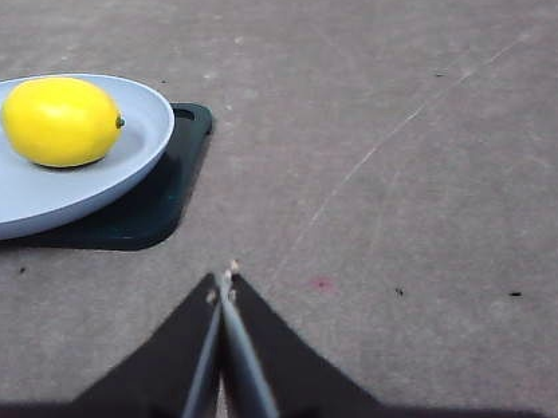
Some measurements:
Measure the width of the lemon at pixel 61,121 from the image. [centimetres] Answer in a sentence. A gripper closing on the lemon at pixel 61,121 needs an opening of about 7.4 cm.
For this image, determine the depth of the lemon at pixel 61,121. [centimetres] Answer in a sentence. From where the picture was taken, the lemon at pixel 61,121 is about 36.1 cm away.
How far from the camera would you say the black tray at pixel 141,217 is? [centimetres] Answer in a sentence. Looking through the camera, the black tray at pixel 141,217 is about 35.0 cm away.
